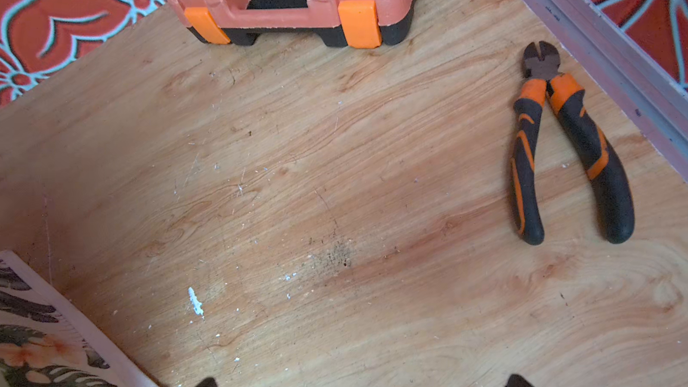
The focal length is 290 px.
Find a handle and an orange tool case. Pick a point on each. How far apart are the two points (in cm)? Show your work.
Handle: pixel (597, 153), depth ≈ 19.5 cm
Orange tool case: pixel (356, 10), depth ≈ 25.5 cm
Offset in the image plane ≈ 21.0 cm
Depth offset = 25.5 - 19.5 = 6.0 cm
Distance = sqrt(offset in the image plane^2 + depth offset^2) = sqrt(21.0^2 + 6.0^2) = 21.8 cm
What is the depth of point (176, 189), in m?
0.308
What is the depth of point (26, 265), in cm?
32.7
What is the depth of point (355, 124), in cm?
27.4
